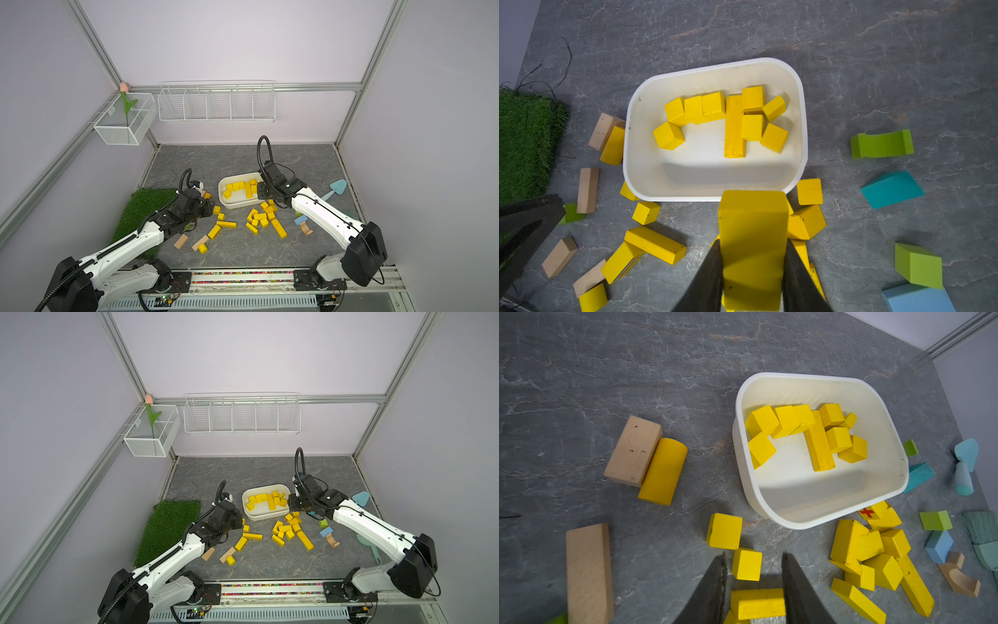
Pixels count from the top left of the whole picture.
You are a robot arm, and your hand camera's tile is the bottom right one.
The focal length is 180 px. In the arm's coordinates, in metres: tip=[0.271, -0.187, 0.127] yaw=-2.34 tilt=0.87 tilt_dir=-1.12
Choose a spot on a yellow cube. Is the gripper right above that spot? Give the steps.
Yellow cube: at (746, 564)
Where the gripper would land: (712, 547)
Error right in the image ≈ 0.031 m
Error up in the image ≈ -0.015 m
Image right, in the arm's axes = (cos(yaw), sin(yaw)) = (cos(-2.34), sin(-2.34)) = (-0.696, -0.718)
Image up, in the arm's axes = (-sin(yaw), cos(yaw)) = (0.718, -0.696)
Move = error right · image right + error up · image up = 0.031 · (-0.696, -0.718) + (-0.015) · (0.718, -0.696) = (-0.032, -0.012) m
Target = tip + move = (0.271, -0.187) + (-0.032, -0.012) = (0.239, -0.199) m
Distance to move = √((-0.032)² + (-0.012)²) = 0.034 m
Lined up (within 0.02 m)? 0.034 ≥ 0.02, so no
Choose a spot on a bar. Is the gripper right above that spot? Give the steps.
Bar: at (758, 603)
Where the gripper would land: (712, 547)
Error right in the image ≈ 0.042 m
Error up in the image ≈ -0.047 m
Image right, in the arm's axes = (cos(yaw), sin(yaw)) = (cos(-2.34), sin(-2.34)) = (-0.696, -0.718)
Image up, in the arm's axes = (-sin(yaw), cos(yaw)) = (0.718, -0.696)
Move = error right · image right + error up · image up = 0.042 · (-0.696, -0.718) + (-0.047) · (0.718, -0.696) = (-0.063, 0.003) m
Target = tip + move = (0.271, -0.187) + (-0.063, 0.003) = (0.208, -0.184) m
Distance to move = √((-0.063)² + 0.003²) = 0.063 m
Lined up (within 0.02 m)? 0.063 ≥ 0.02, so no
